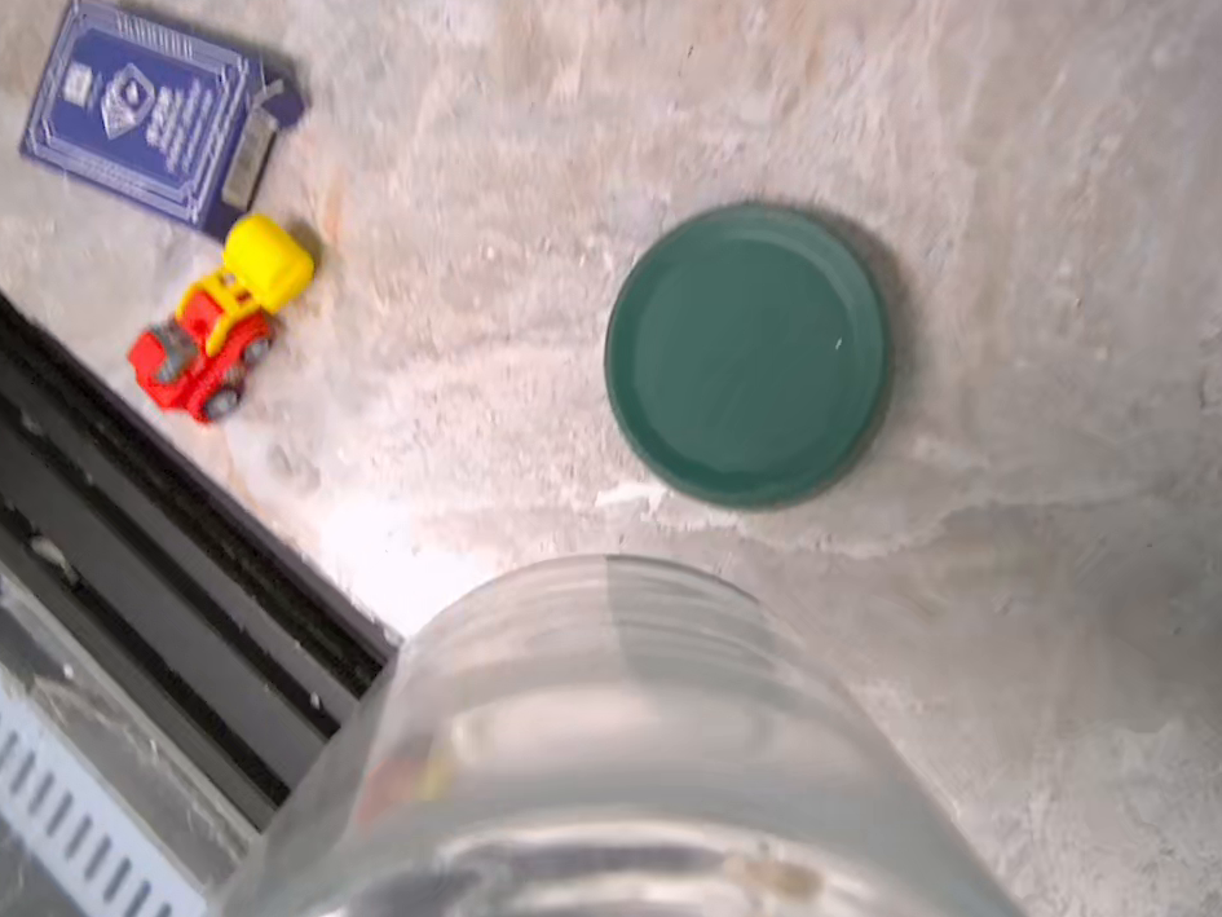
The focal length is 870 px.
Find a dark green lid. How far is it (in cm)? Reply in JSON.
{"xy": [746, 342], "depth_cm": 25.2}
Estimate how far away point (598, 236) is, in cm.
28.3
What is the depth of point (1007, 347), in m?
0.25
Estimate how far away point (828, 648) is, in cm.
25.8
